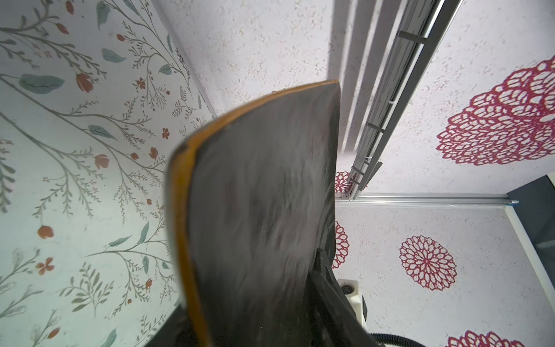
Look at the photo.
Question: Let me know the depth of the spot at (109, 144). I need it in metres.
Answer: The depth is 0.219 m.

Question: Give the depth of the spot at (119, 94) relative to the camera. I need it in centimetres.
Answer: Maybe 23.2 cm.

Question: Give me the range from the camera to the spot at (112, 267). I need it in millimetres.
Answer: Estimated at 219 mm.

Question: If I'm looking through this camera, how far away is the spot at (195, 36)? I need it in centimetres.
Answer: It's about 37.0 cm away.

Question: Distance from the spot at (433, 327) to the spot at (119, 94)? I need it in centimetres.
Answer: They're about 99.0 cm apart.

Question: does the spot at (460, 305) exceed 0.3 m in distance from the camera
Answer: yes

